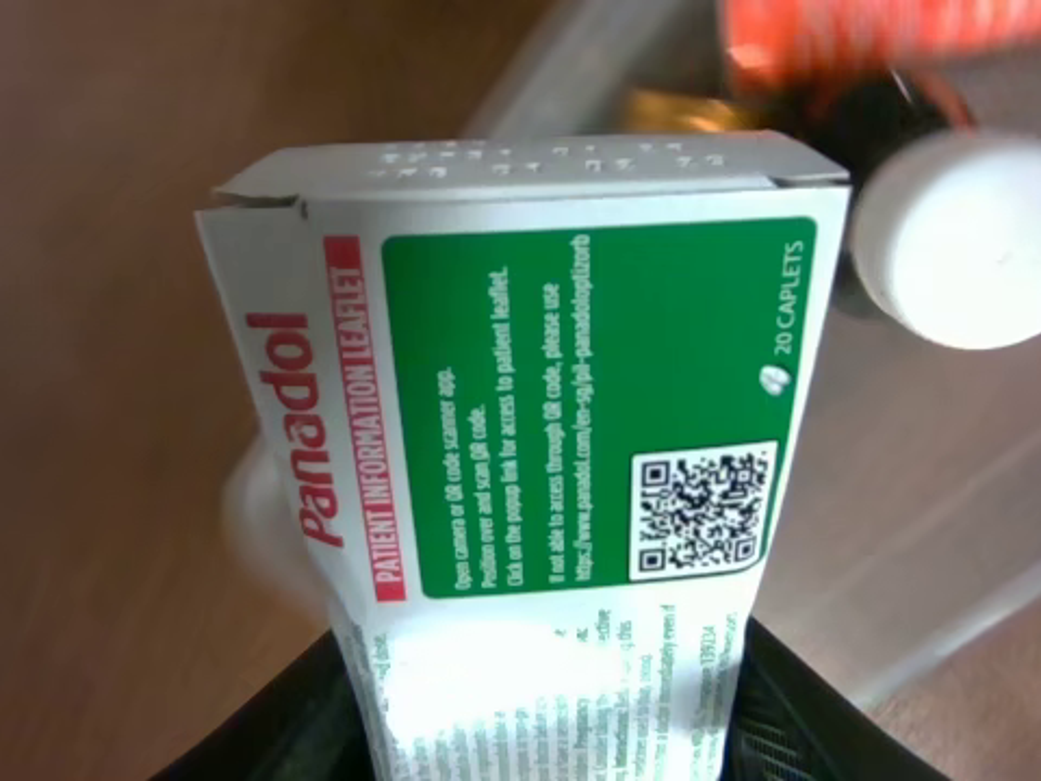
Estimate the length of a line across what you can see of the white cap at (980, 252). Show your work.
Physical size ≈ 3.0 cm
Endpoints: (980, 131), (980, 348)
Size in the image = 348 - 131 = 217 px
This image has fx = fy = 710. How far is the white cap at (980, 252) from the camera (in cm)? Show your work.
Depth = focal length × physical size / size in the image = 710 × 3.0 / 217 = 9.8 cm
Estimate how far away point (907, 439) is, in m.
0.228
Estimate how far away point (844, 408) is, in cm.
22.7
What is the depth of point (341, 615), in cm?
7.1
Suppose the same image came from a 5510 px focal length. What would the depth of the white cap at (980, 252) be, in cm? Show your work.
Depth = focal length × physical size / size in the image = 5510 × 3.0 / 217 = 76.2 cm
